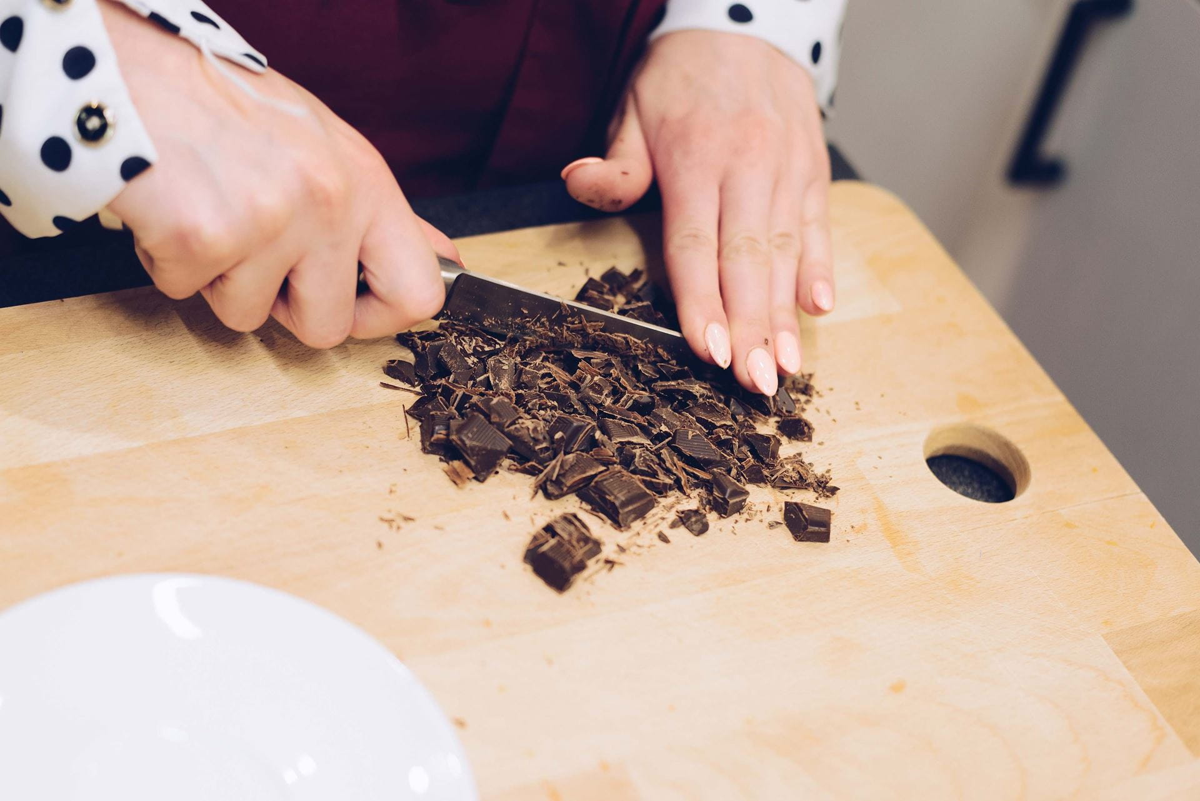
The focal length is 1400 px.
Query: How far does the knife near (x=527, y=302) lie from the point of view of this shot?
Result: 61.1 cm
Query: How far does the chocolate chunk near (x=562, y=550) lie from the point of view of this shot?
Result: 53.9 cm
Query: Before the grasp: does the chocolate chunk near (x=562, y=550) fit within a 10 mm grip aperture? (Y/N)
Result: N
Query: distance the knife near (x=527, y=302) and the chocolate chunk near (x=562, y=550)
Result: 12.5 cm
